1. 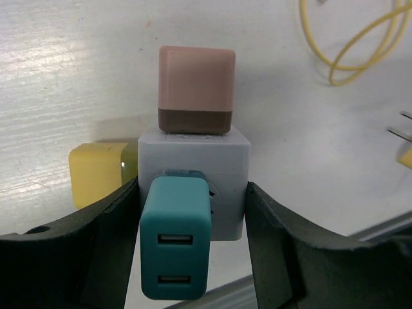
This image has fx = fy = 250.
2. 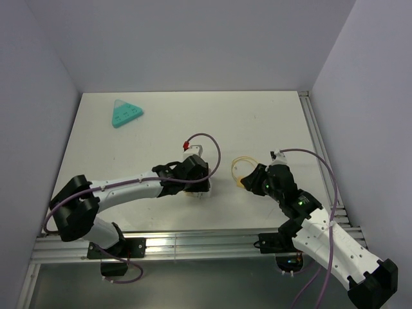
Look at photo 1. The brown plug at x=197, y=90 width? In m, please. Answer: 0.040 m
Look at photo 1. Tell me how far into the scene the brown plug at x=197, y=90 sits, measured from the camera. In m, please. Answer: 0.132 m
